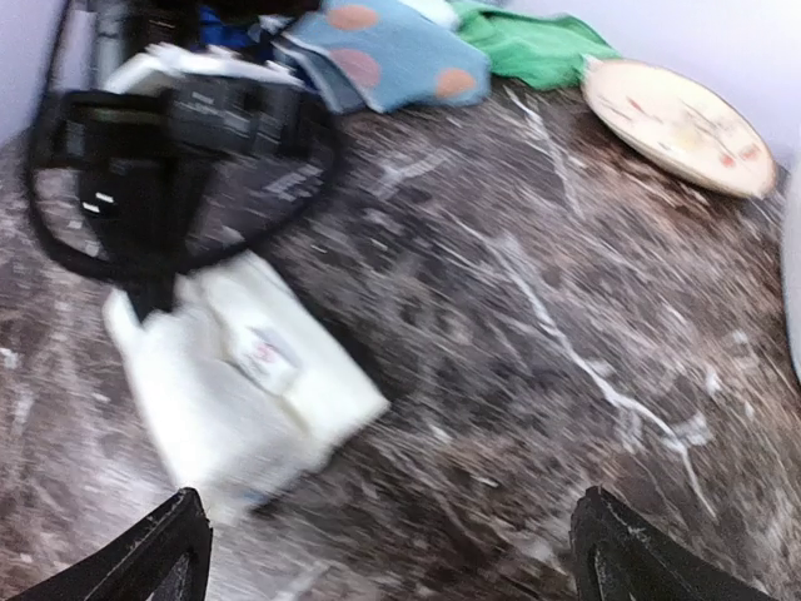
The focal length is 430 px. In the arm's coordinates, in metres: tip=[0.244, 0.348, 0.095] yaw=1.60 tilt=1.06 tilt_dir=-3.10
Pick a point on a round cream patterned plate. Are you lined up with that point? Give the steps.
Round cream patterned plate: pixel (663, 113)
Spot straight below the gripper: (394, 538)
Offset right in the image ≈ 0.264 m
Offset up in the image ≈ 0.326 m
Image right, in the arm's axes = (cos(yaw), sin(yaw)) = (cos(1.60), sin(1.60)) = (-0.029, 1.000)
Image up, in the arm's axes = (-sin(yaw), cos(yaw)) = (-1.000, -0.029)
Move = offset right · image right + offset up · image up = 0.264 · (-0.029, 1.000) + 0.326 · (-1.000, -0.029) = (-0.334, 0.255) m
Goal = tip + move = (0.244, 0.348) + (-0.334, 0.255) = (-0.090, 0.603) m
Distance to move = √((-0.334)² + 0.255²) = 0.420 m
Lined up (within 0.02 m)? 0.420 ≥ 0.02, so no
